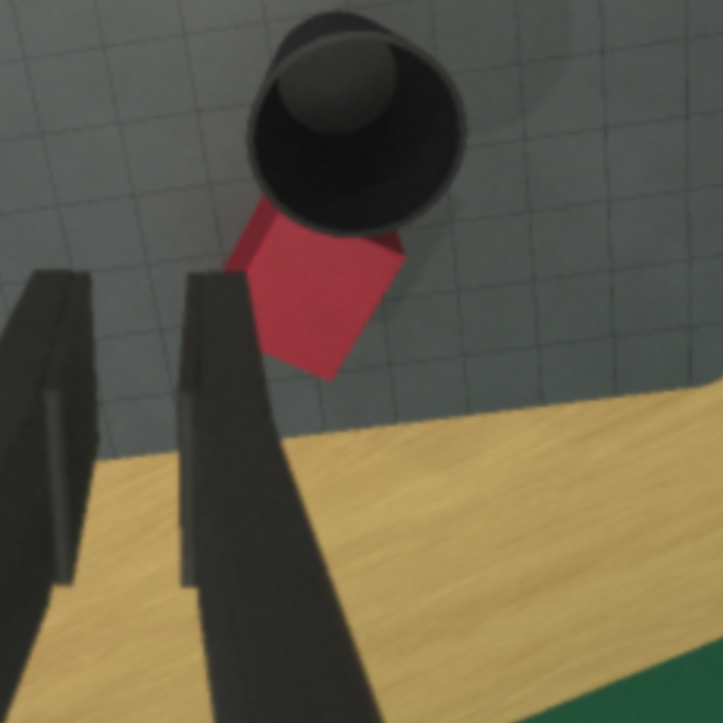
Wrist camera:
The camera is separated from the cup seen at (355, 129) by 50cm.
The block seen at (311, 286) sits 49cm from the camera.
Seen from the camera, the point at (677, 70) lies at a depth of 51cm.
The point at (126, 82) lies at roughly 48cm from the camera.
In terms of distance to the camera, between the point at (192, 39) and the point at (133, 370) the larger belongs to the point at (133, 370).
